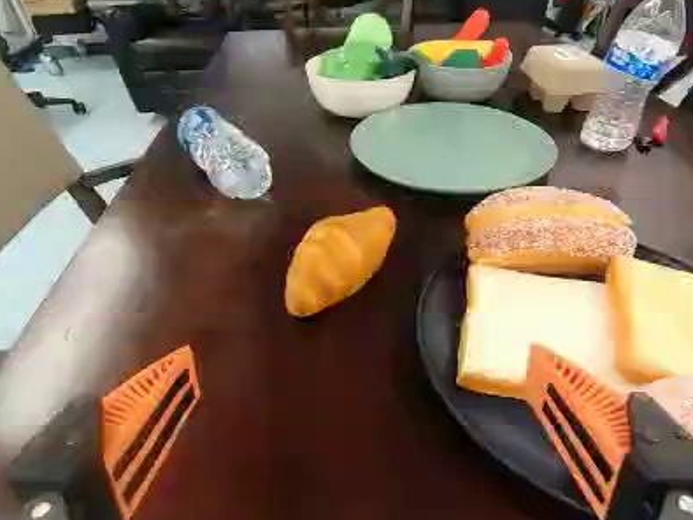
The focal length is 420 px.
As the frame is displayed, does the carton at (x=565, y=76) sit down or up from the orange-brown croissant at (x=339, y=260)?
up
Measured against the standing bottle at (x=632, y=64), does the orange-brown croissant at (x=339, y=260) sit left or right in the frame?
left
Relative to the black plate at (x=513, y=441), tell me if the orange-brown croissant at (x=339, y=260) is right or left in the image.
left
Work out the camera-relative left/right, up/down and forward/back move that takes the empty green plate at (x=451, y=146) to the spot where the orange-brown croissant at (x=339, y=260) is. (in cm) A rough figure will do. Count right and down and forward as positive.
[-13, +15, -21]
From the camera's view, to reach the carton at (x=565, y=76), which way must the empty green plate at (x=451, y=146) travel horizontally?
right
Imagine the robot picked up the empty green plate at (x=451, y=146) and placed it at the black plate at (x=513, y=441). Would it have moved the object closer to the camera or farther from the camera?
closer
